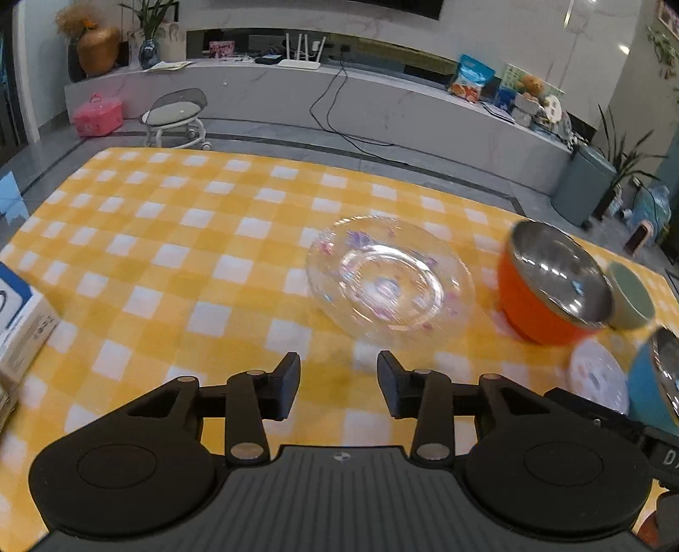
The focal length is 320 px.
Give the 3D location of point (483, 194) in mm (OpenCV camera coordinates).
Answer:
(639, -398, 1277)

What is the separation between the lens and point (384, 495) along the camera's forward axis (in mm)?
47

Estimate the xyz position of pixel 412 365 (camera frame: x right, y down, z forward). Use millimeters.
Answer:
(52, 60, 222)

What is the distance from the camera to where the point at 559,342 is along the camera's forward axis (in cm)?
22.4

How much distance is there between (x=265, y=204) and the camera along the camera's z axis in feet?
1.05

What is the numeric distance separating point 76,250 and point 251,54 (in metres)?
1.61

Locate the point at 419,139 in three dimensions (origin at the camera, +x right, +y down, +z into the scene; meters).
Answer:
(0.378, -0.696, 1.385)

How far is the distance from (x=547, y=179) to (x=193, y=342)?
182.1 cm

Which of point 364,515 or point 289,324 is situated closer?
point 364,515

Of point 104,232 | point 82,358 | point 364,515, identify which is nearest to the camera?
point 364,515

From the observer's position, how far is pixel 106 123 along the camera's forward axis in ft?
3.87

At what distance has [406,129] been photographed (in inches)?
53.57

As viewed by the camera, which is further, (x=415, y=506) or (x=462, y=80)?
(x=462, y=80)

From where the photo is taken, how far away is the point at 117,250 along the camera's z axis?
0.24 m

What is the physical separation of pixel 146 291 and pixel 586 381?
1.330 feet

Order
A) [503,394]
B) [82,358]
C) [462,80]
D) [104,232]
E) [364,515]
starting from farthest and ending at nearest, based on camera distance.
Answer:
[462,80], [104,232], [82,358], [503,394], [364,515]

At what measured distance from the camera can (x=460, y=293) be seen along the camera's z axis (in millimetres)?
279

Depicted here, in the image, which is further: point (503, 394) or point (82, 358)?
point (82, 358)

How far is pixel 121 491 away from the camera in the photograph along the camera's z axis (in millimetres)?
38

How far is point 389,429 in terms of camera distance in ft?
0.61

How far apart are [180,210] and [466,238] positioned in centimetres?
31.3

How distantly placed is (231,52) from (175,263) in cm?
170.1

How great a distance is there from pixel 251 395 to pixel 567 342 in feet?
0.86
